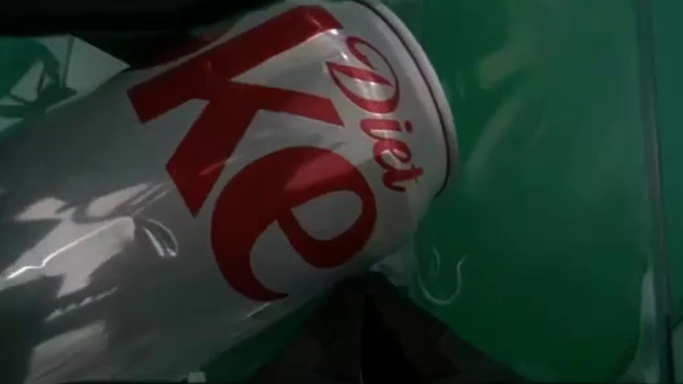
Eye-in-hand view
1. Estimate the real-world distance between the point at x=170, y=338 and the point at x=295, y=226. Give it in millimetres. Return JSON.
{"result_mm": 34}
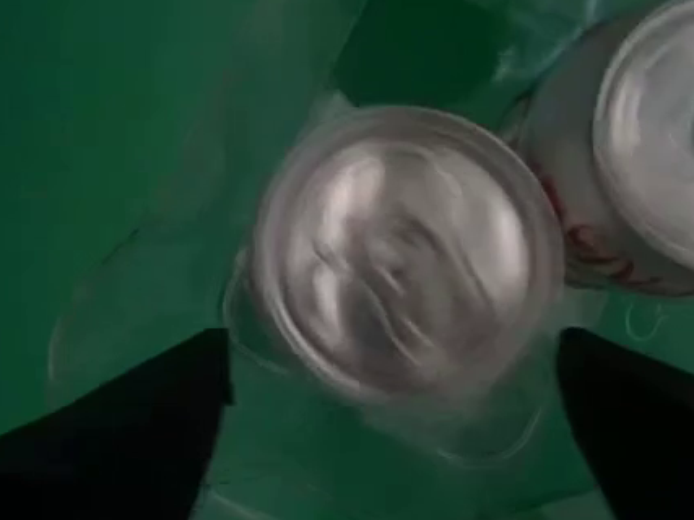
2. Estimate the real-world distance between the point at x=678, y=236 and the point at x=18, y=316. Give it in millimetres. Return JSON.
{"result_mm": 257}
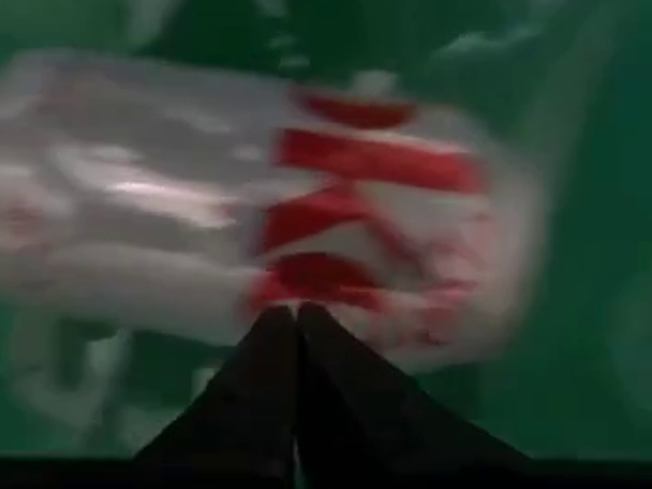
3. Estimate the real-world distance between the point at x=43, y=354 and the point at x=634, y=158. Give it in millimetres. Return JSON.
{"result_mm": 203}
